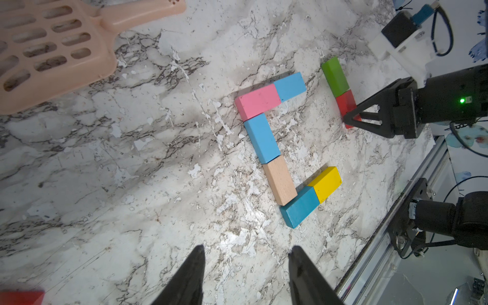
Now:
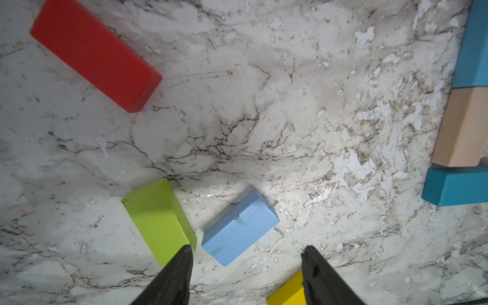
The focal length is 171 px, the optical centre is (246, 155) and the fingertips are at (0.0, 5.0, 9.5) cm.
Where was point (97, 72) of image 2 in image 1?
out of view
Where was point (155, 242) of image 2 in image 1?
out of view
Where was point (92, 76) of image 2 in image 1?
out of view
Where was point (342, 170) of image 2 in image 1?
[228, 247]
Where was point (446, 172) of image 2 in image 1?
[284, 208]
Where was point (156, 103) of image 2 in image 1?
out of view
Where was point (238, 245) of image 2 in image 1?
out of view
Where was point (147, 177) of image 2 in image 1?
out of view
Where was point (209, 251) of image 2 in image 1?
out of view
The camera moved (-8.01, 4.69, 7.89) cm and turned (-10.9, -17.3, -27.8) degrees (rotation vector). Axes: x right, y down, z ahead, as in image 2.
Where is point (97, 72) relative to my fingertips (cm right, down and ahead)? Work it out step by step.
Same point in image 1: out of view, so can't triangulate
Estimated depth ≈ 10.2 cm
Right of the camera ≈ -8.9 cm
Down from the camera ≈ -4.7 cm
Offset = (right, down, depth) - fingertips = (-8.9, -4.7, 10.2) - (0.0, 5.0, 9.5) = (-8.9, -9.7, 0.7) cm
Between the fingers? no
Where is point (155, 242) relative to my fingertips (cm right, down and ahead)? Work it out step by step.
Same point in image 1: out of view, so can't triangulate
Estimated depth ≈ 13.2 cm
Right of the camera ≈ -7.0 cm
Down from the camera ≈ 6.3 cm
Offset = (right, down, depth) - fingertips = (-7.0, 6.3, 13.2) - (0.0, 5.0, 9.5) = (-7.0, 1.3, 3.7) cm
Between the fingers? no
